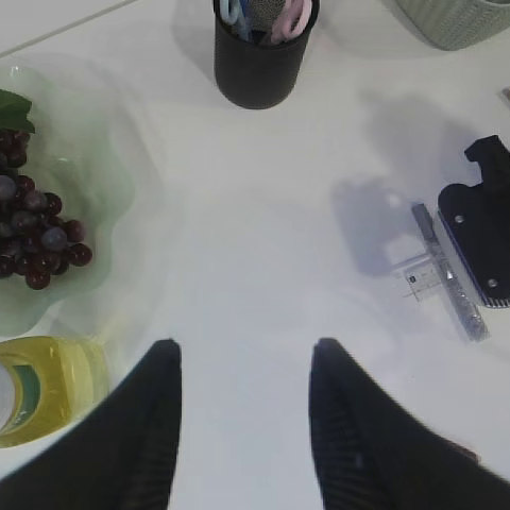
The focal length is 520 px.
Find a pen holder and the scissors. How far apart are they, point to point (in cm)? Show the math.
Pen holder: pixel (256, 74), depth ≈ 44.2 cm
Scissors: pixel (287, 29), depth ≈ 40.4 cm
Gap in the image plane ≈ 3.2 cm
Depth gap = 44.2 - 40.4 = 3.8 cm
Distance = √(gap in the image plane² + depth gap²) = √(3.2² + 3.8²) = 5.0 cm
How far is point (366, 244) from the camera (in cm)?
47.6
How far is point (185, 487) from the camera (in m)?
0.425
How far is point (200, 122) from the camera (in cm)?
49.7
